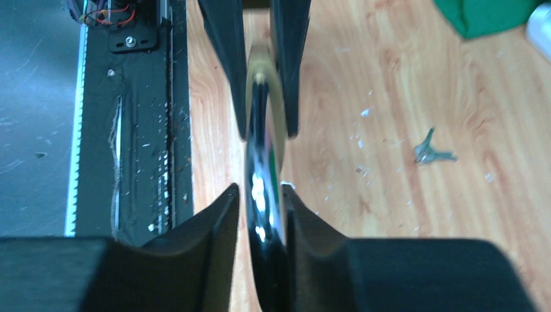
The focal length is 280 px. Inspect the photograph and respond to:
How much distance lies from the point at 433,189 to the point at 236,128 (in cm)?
24.8

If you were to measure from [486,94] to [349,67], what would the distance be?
173mm

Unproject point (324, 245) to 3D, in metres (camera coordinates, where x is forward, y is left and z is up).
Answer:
(0.071, -0.013, -0.023)

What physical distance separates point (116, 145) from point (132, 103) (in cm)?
6.0

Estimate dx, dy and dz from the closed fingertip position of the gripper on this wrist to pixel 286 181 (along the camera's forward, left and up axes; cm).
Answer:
(19.0, -2.2, -1.3)

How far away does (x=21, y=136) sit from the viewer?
0.37m

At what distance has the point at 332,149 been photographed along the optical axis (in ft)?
1.13

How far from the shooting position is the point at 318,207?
0.33 m

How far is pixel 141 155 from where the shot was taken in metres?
0.36

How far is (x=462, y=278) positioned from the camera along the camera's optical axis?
0.03 m

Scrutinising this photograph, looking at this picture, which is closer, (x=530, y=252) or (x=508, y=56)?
(x=530, y=252)

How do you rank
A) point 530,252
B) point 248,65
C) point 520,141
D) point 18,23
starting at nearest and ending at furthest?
1. point 248,65
2. point 530,252
3. point 520,141
4. point 18,23

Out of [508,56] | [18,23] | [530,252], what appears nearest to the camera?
[530,252]

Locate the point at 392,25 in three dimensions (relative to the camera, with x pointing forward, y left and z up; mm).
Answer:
(378, -162, 175)

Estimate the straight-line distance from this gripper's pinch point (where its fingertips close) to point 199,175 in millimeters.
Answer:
215

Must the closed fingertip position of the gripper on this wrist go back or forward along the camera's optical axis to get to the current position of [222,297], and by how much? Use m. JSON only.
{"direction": "back", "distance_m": 0.055}

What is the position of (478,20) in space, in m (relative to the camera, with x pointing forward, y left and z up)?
(0.358, -0.266, 0.173)

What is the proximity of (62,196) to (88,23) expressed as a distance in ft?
0.82

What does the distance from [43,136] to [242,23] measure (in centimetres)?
39.0

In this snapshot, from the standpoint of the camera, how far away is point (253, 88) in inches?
4.46

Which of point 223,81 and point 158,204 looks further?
point 223,81

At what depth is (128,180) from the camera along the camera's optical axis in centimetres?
35.1

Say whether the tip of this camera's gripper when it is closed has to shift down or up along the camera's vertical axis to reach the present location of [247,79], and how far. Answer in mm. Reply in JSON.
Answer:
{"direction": "up", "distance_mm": 52}

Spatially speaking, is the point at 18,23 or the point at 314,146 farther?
the point at 18,23

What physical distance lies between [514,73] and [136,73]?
0.50 m

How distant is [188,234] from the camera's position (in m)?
0.08

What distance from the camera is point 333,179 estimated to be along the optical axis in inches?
13.21
